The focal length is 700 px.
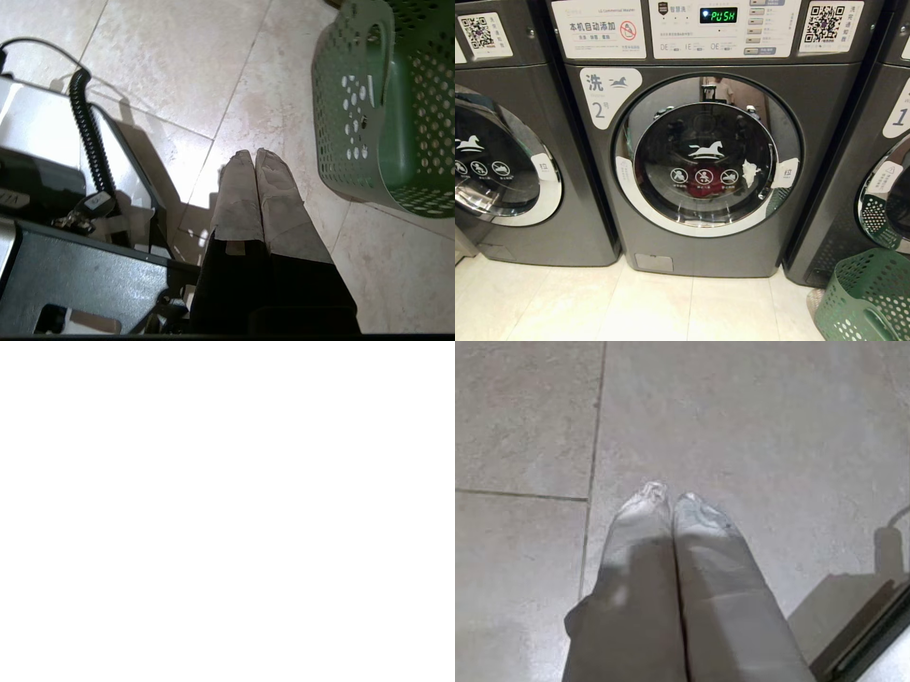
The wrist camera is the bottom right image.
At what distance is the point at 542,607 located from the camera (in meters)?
0.71

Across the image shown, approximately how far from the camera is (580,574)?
72.6 centimetres

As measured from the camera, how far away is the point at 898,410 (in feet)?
2.58

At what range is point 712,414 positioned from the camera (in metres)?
0.77

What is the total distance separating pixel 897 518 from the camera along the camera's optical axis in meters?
0.76

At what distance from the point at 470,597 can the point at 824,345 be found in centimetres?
46.8

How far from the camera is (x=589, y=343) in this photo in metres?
0.79

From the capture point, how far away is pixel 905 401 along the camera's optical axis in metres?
0.79

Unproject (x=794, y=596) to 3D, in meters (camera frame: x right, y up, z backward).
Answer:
(0.110, -0.087, -0.729)

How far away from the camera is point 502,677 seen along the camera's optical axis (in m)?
0.69

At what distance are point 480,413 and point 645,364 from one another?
7.50 inches

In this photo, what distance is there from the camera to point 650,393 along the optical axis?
778 millimetres

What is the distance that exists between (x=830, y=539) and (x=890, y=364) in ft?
0.68

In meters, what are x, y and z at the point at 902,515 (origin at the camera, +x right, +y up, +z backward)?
(0.223, -0.005, -0.757)

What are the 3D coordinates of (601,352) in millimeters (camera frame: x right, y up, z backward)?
(-94, 176, -788)
